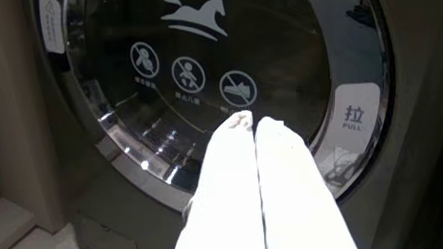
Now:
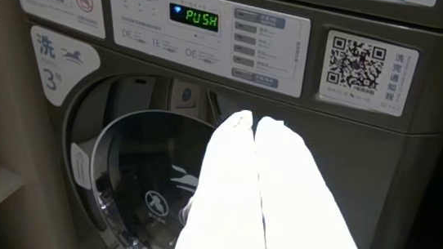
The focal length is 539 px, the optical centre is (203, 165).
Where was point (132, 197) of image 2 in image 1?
[114, 59]
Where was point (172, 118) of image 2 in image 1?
out of view
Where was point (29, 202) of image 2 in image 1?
out of view
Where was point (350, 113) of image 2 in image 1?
out of view
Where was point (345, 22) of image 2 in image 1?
out of view
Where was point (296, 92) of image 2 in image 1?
out of view
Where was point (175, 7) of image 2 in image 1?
out of view
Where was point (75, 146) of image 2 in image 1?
out of view
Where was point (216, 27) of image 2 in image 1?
out of view
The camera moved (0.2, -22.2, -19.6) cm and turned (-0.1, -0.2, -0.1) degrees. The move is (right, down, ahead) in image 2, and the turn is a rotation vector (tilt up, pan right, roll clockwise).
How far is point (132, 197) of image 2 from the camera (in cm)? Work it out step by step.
Match in image 1: (114, 59)
Lens distortion: small
Without the rotation = (114, 59) rotated by (0.1, 0.2, 0.1) degrees = (116, 58)
Shift in y = 58 - 197 = -139 px
Pixels from centre = 58 - 165 = -107 px
Depth = (focal length * move down - pixels from centre * move ahead) / shift = (539 * (-22.2) - (-107) * (-19.6)) / (-139) = (-11965.8 - 2097.2) / (-139) = -14063 / (-139) = 101.2 cm
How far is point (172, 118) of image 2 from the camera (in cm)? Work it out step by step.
Match in image 1: out of view, so can't triangulate
Depth: about 82.0 cm
